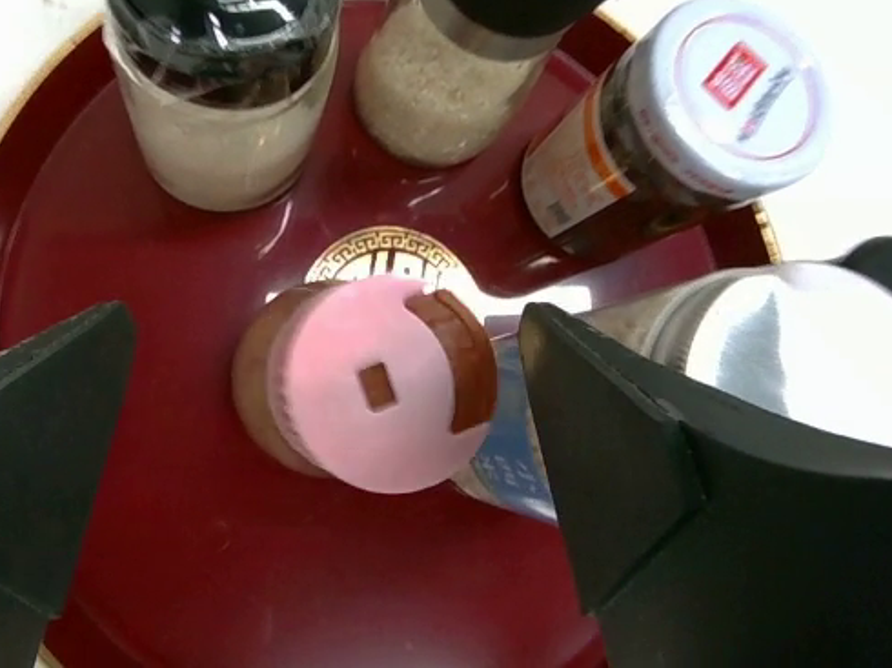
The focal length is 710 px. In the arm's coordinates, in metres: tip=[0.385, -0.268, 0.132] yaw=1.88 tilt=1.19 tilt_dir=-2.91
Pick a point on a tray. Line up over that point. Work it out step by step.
Tray: at (223, 559)
Where the gripper would land: (321, 321)
Offset right in the picture ≈ -0.013 m
Offset up in the picture ≈ -0.061 m
Picture right, in the arm's axes = (cos(yaw), sin(yaw)) = (cos(1.88), sin(1.88)) = (-0.304, 0.953)
Picture up, in the arm's axes = (-sin(yaw), cos(yaw)) = (-0.953, -0.304)
Move = offset right * picture right + offset up * picture up = -0.013 * (-0.304, 0.953) + (-0.061) * (-0.953, -0.304) = (0.062, 0.006) m
Goal = tip + move = (0.385, -0.268) + (0.062, 0.006) = (0.447, -0.262) m
Distance to move = sqrt(0.062^2 + 0.006^2) = 0.062 m
Lined up before the move (within 0.02 m)? 0.062 >= 0.02, so no
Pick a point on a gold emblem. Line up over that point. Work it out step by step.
Gold emblem: at (377, 250)
Where the gripper would land: (321, 321)
Offset right in the picture ≈ 0.040 m
Offset up in the picture ≈ 0.048 m
Picture right, in the arm's axes = (cos(yaw), sin(yaw)) = (cos(1.88), sin(1.88)) = (-0.304, 0.953)
Picture up, in the arm's axes = (-sin(yaw), cos(yaw)) = (-0.953, -0.304)
Move = offset right * picture right + offset up * picture up = 0.040 * (-0.304, 0.953) + 0.048 * (-0.953, -0.304) = (-0.058, 0.024) m
Goal = tip + move = (0.385, -0.268) + (-0.058, 0.024) = (0.327, -0.244) m
Distance to move = sqrt((-0.058)^2 + 0.024^2) = 0.063 m
Lined up before the move (within 0.02 m)? 0.063 >= 0.02, so no
